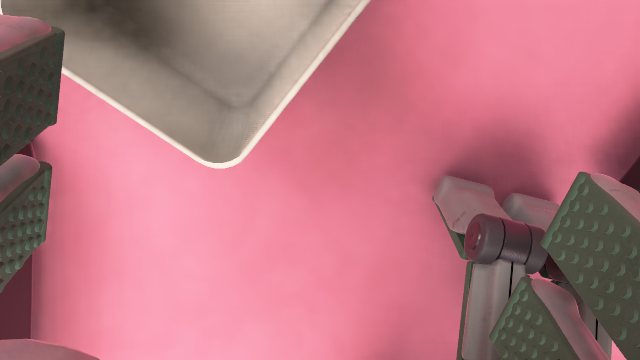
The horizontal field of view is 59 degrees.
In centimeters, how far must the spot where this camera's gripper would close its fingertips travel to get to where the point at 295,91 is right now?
3.8

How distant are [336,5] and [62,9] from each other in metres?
0.08

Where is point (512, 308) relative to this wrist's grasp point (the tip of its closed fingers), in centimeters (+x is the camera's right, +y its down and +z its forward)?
(5.0, 2.6, 1.0)

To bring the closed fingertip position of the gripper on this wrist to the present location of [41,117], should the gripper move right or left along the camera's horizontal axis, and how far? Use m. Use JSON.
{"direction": "left", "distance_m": 0.051}

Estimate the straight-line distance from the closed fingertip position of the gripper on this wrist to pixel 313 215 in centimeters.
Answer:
10.4

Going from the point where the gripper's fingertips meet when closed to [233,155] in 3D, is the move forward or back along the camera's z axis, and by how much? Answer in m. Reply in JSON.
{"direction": "forward", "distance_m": 0.034}

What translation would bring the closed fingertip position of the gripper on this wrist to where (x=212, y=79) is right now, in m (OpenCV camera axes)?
(-0.036, -0.042, 0.075)

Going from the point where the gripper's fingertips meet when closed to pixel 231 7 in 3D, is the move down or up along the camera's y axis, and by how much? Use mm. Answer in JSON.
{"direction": "up", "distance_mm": 65}

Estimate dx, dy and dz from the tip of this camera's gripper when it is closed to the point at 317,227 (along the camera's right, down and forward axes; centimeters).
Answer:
(0.2, 1.4, 10.7)

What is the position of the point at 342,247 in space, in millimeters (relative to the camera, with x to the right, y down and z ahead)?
(10, 29, 240)

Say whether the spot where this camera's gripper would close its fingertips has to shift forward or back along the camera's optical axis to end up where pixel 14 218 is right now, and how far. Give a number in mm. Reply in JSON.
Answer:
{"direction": "back", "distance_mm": 21}

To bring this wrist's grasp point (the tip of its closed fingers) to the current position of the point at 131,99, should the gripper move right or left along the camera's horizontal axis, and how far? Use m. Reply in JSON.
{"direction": "left", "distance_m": 0.051}

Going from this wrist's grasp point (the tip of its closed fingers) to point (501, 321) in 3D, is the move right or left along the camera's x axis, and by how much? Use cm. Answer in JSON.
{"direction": "right", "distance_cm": 4.9}

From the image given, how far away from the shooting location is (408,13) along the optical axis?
0.648 ft

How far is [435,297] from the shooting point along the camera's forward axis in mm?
254

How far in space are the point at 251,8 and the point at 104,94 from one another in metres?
0.07

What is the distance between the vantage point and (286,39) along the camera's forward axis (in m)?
0.20

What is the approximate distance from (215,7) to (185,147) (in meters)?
0.06

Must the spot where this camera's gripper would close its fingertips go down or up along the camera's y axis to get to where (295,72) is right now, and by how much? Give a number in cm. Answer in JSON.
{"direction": "up", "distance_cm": 3.7}

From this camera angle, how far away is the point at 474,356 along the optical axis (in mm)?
169
